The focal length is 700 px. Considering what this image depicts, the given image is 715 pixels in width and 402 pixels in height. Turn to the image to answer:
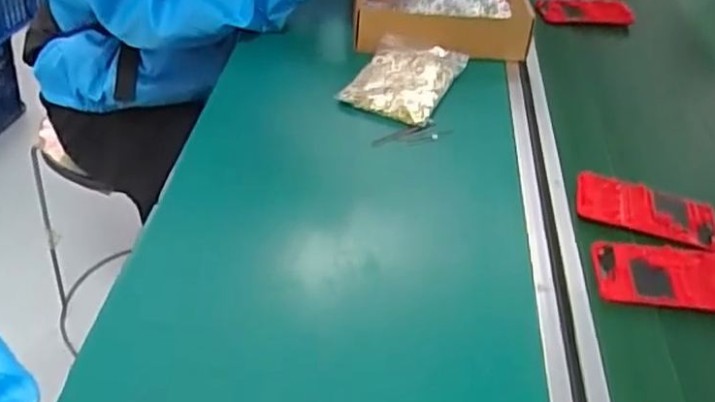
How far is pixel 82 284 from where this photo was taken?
166.1 cm

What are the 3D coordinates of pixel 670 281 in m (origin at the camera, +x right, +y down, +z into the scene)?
(0.244, 0.063, 0.539)

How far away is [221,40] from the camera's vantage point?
855 millimetres

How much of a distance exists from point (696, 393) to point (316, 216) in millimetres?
456

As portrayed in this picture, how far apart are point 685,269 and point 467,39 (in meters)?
0.372

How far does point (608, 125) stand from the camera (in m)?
1.359

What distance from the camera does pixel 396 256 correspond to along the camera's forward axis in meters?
0.865

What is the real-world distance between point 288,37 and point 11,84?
131.3cm

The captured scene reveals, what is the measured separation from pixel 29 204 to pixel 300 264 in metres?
1.514

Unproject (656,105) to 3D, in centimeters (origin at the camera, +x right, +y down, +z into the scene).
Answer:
(58.2, -18.7, 134.0)

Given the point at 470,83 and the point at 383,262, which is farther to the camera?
the point at 383,262

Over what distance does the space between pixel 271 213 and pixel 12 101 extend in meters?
1.363

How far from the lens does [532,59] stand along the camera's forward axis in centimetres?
72.3

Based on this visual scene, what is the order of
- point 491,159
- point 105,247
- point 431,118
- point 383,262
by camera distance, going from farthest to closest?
point 105,247, point 383,262, point 491,159, point 431,118

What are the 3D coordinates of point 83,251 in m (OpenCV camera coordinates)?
(-0.623, 0.114, 1.634)

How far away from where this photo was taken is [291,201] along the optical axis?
33.02 inches

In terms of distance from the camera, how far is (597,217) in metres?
0.596

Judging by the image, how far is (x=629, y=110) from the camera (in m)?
1.339

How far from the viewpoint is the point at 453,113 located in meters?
0.726

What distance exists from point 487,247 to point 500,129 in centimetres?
16.6

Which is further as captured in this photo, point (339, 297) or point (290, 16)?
point (339, 297)

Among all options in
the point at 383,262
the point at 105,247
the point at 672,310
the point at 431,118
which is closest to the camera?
the point at 672,310

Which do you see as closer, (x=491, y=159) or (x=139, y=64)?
(x=491, y=159)
